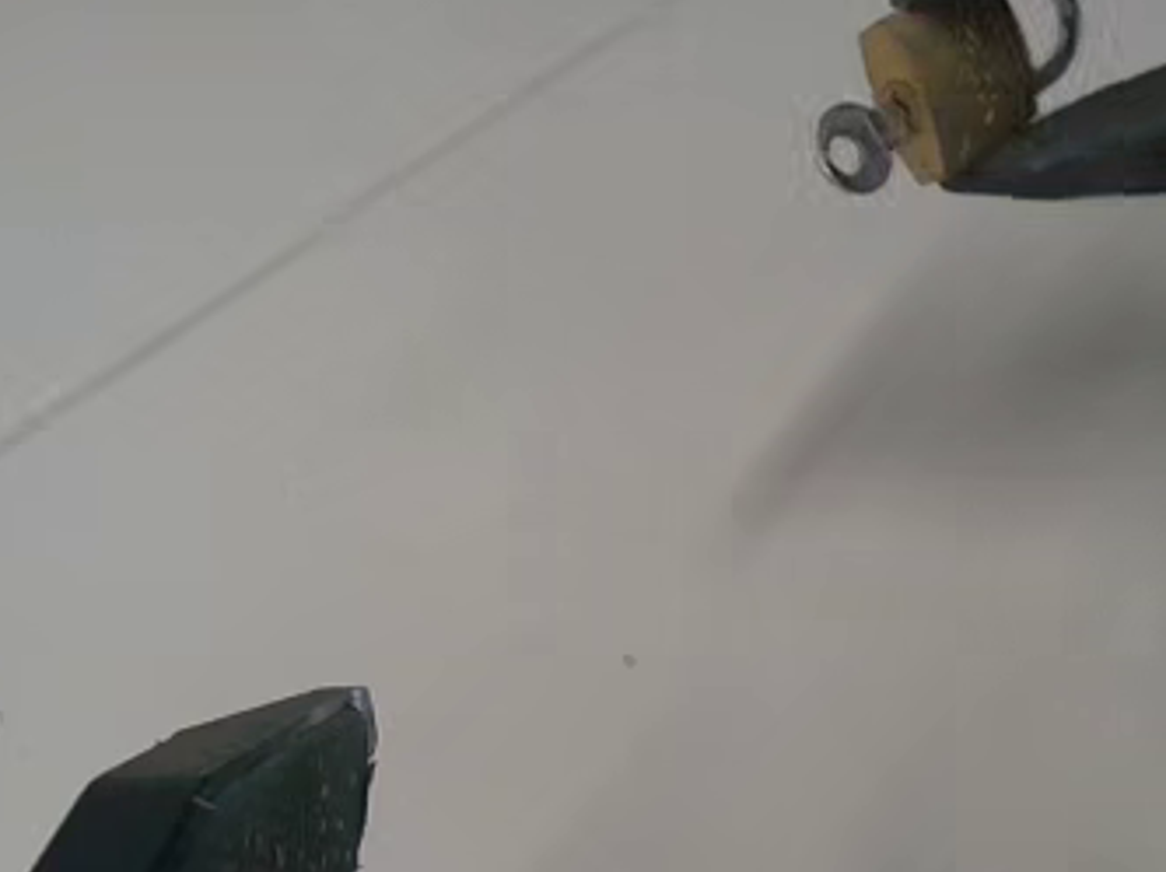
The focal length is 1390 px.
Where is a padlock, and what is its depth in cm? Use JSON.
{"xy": [957, 85], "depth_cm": 19.5}
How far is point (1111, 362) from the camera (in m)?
0.283
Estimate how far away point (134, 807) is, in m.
0.074
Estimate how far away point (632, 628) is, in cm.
23.7
